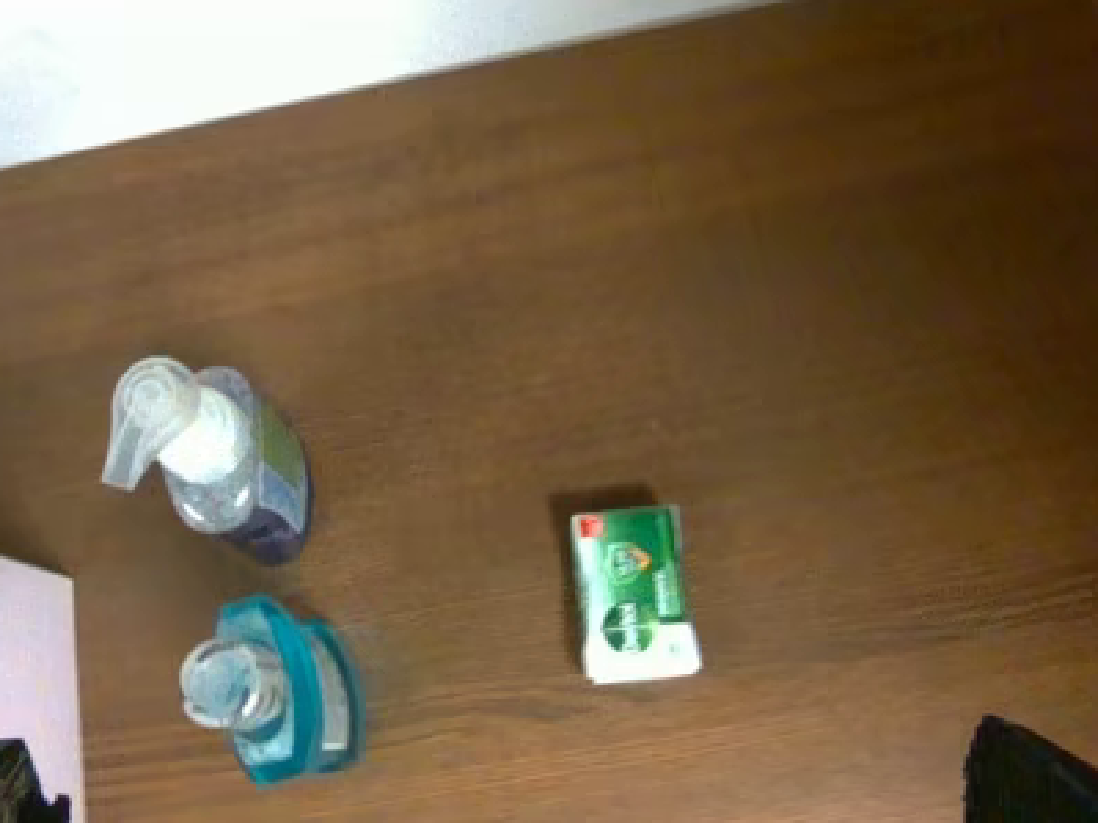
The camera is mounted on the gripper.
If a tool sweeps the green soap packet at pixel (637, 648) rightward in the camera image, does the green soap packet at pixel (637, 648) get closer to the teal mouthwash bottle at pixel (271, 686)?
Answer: No.
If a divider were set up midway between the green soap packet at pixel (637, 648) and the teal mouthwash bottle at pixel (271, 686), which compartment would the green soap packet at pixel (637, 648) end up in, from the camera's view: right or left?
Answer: Right.
